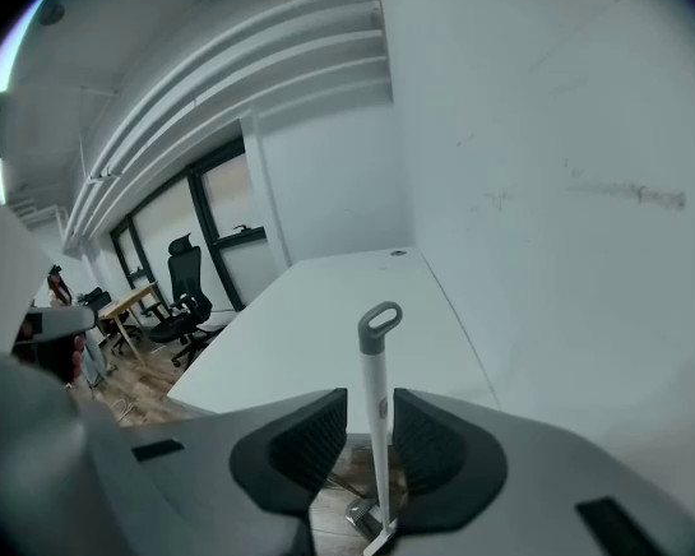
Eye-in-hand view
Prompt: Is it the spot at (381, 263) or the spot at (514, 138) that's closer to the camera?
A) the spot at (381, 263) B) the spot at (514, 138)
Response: B

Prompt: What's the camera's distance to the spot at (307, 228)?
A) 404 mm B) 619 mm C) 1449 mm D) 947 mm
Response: C

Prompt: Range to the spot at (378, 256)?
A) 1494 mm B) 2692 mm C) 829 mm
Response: C

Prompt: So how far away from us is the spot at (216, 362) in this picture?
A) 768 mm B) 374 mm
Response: B

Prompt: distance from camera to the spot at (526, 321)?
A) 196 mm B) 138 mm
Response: B

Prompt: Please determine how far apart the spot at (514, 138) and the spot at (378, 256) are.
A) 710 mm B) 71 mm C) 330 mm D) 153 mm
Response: A

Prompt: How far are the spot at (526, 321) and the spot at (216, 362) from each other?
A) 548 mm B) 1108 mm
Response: A

